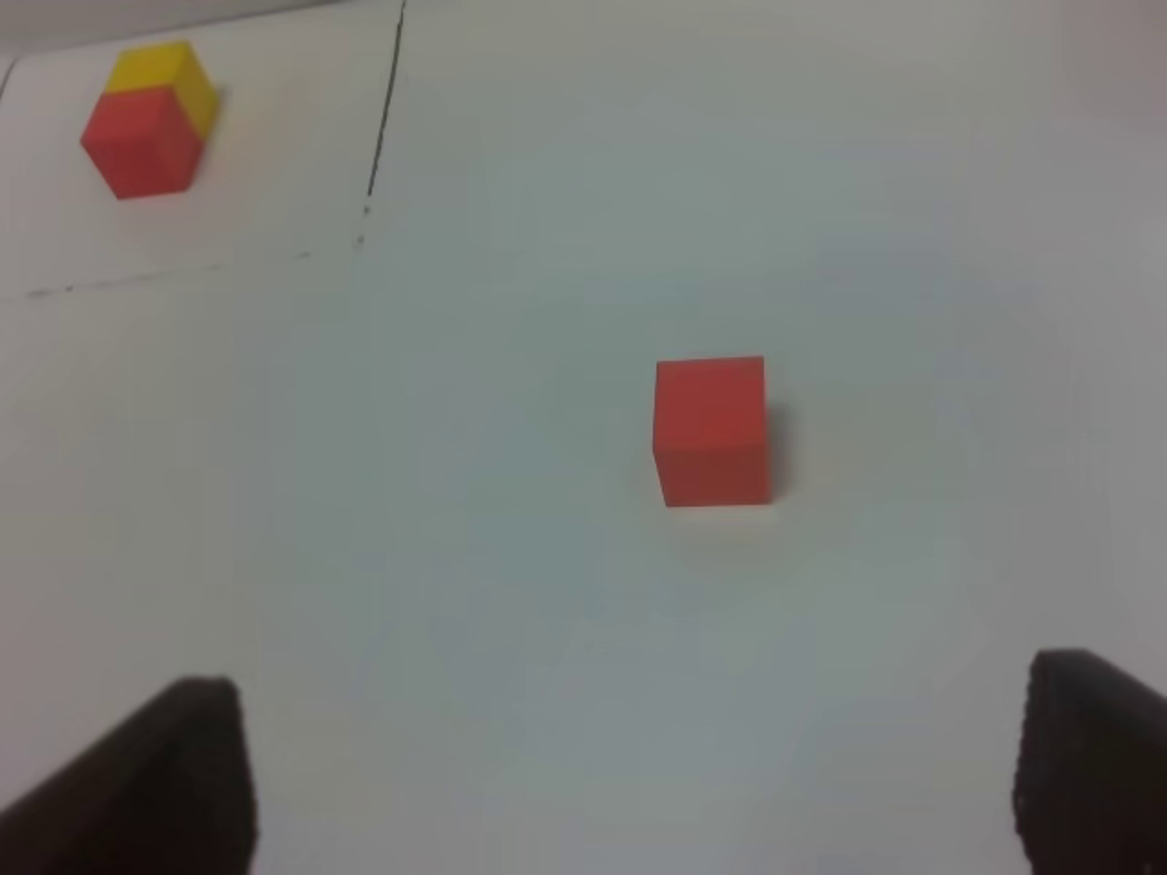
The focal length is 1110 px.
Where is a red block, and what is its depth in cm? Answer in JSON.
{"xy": [712, 432], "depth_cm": 39.5}
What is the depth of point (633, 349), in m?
0.480
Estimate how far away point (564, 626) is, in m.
0.402
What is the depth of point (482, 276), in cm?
52.4
